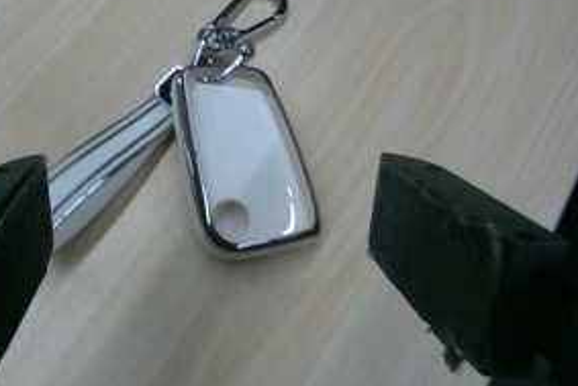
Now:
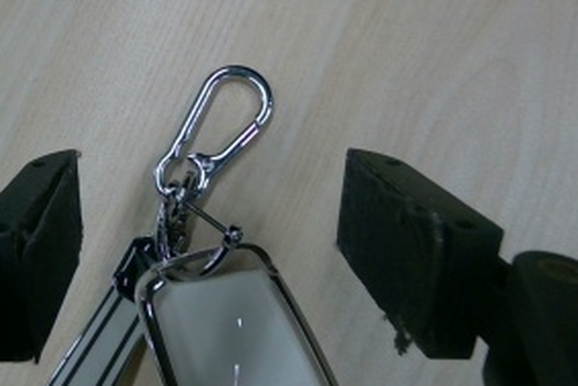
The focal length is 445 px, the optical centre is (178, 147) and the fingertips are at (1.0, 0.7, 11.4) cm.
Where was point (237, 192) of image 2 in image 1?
[254, 58]
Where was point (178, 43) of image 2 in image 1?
out of view
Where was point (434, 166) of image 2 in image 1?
[399, 64]
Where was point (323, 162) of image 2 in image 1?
[318, 52]
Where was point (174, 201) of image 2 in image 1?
[209, 45]
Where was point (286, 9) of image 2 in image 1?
out of view
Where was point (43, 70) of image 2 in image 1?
out of view
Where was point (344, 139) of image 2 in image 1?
[336, 41]
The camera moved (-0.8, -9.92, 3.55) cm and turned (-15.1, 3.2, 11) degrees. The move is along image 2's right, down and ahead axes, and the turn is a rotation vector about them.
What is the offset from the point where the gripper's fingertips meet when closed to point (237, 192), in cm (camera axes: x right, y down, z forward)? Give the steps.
Same point in image 1: (254, 58)
Lens distortion: small
Without the rotation = (254, 58) rotated by (15.1, -3.2, -11) degrees = (203, -84)
Shift in y = -84 - 192 = -276 px
Pixels from centre = -84 - 147 = -231 px
Depth = (focal length × move down - pixels from centre × move ahead) / shift = (445 × (-9.92) - (-231) × 3.55) / (-276) = (-4414.4 - (-820.05)) / (-276) = -3594.35 / (-276) = 13.0 cm
Right of the camera = (x - centre x) × depth / focal length = (237 - 178) × 13.0 / 445 = 1.7 cm
Down from the camera = (y - centre y) × depth / focal length = (192 - 147) × 13.0 / 445 = 1.3 cm
From the fingertips = (right, down, depth) - fingertips = (1.7, 1.3, 13.0) - (1.0, 0.7, 11.4) = (0.7, 0.6, 1.6) cm
Would closing now pinch that exact spot? maybe
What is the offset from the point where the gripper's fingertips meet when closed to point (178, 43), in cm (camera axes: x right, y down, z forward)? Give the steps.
Same point in image 1: out of view, so can't triangulate
Depth ≈ 13.9 cm
Right of the camera = (x - centre x) × depth / focal length = (178 - 178) × 13.9 / 445 = 0.0 cm
Down from the camera = (y - centre y) × depth / focal length = (43 - 147) × 13.9 / 445 = -3.2 cm
From the fingertips = (right, down, depth) - fingertips = (0.0, -3.2, 13.9) - (1.0, 0.7, 11.4) = (-1.0, -3.9, 2.5) cm
Would closing now pinch that exact spot? no
